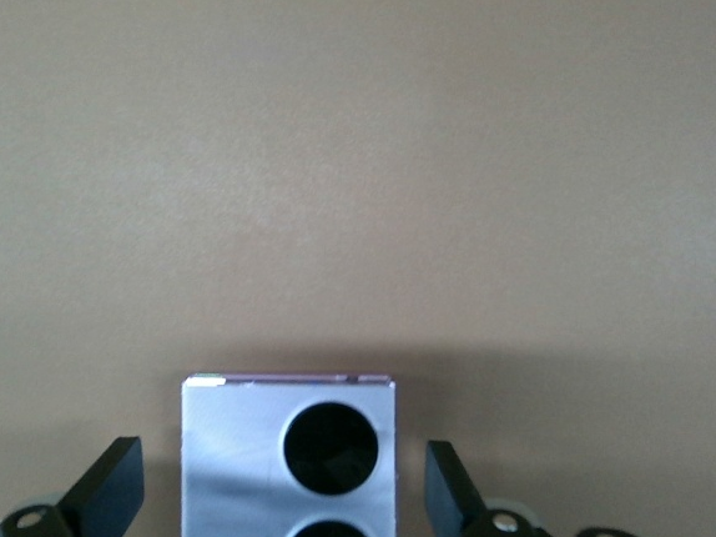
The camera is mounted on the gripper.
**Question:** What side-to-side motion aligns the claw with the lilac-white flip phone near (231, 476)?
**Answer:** Close to 1.7 centimetres left.

